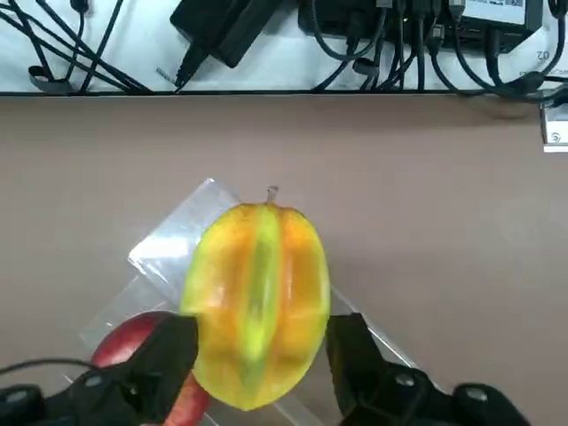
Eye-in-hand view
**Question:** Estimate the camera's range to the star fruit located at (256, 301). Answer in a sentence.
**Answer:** The star fruit located at (256, 301) sits about 5.5 inches away.

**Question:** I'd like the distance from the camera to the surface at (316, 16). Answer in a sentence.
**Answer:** That's 14.6 inches.

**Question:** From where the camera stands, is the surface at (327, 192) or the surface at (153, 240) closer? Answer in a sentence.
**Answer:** The closer one is the surface at (153, 240).

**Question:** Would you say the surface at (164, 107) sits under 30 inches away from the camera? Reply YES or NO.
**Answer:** YES

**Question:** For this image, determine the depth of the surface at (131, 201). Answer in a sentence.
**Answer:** I'd estimate 14.2 inches.

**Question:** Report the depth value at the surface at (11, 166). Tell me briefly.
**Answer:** Looks like 14.1 inches.

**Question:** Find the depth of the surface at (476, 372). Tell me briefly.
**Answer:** Around 14.5 inches.

